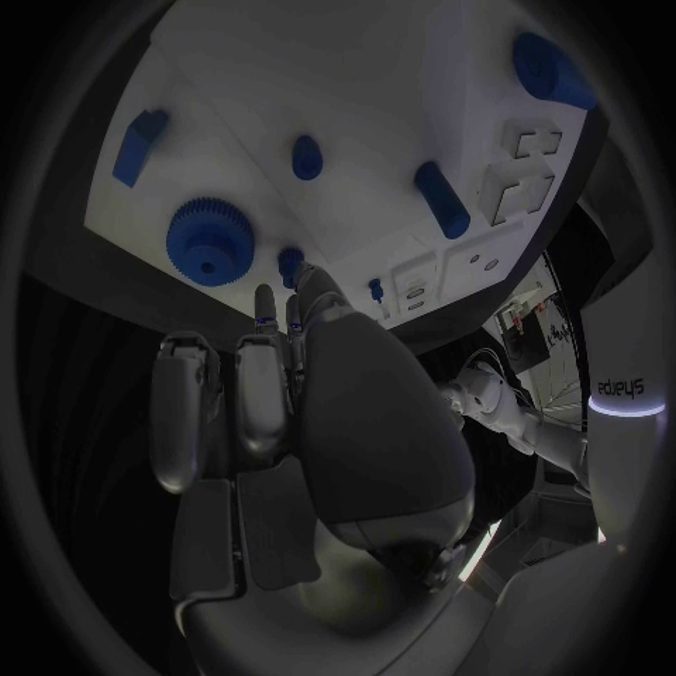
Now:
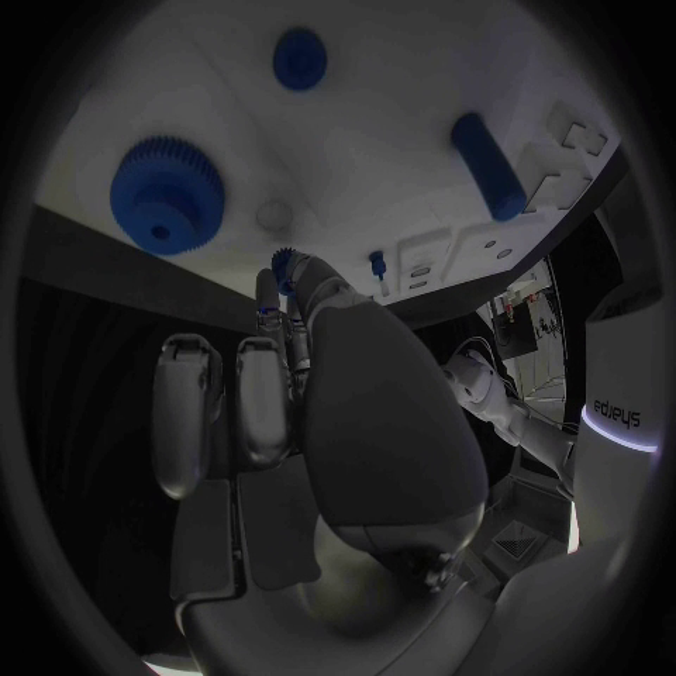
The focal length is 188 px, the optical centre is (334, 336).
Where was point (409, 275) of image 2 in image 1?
[405, 297]
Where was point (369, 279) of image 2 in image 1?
[370, 304]
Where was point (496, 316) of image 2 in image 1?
[505, 330]
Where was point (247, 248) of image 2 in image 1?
[269, 282]
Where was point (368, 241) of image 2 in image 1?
[366, 271]
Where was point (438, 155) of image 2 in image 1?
[407, 198]
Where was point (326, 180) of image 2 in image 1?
[328, 229]
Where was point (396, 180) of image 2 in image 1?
[379, 222]
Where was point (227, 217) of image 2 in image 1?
[255, 258]
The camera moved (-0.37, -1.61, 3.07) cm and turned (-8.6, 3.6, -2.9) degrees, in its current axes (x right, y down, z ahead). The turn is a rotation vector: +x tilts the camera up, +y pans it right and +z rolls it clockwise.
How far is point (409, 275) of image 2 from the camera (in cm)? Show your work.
Same point in image 1: (405, 297)
Lens distortion: too large to triangulate
Depth: about 20.7 cm
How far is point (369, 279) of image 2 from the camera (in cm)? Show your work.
Same point in image 1: (370, 304)
Lens distortion: too large to triangulate
Depth: about 21.9 cm
